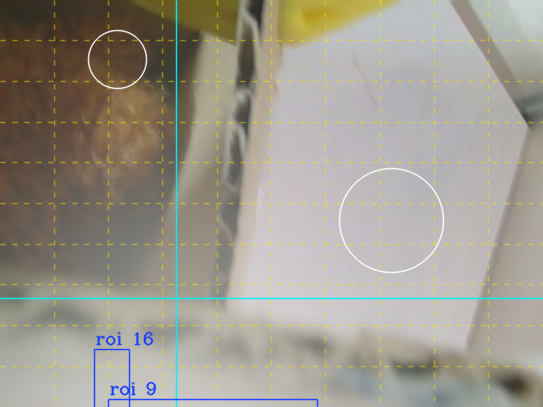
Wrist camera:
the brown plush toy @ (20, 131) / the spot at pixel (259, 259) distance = 0.237m
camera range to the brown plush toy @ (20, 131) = 0.150m
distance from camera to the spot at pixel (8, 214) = 0.146m
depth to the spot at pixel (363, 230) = 0.444m
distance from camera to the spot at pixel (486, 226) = 0.573m
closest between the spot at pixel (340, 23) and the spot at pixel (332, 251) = The spot at pixel (340, 23)
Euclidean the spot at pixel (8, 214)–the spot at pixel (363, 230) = 0.334m
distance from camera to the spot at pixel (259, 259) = 0.371m
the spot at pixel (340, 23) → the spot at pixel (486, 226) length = 0.541m
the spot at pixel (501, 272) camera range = 0.575m
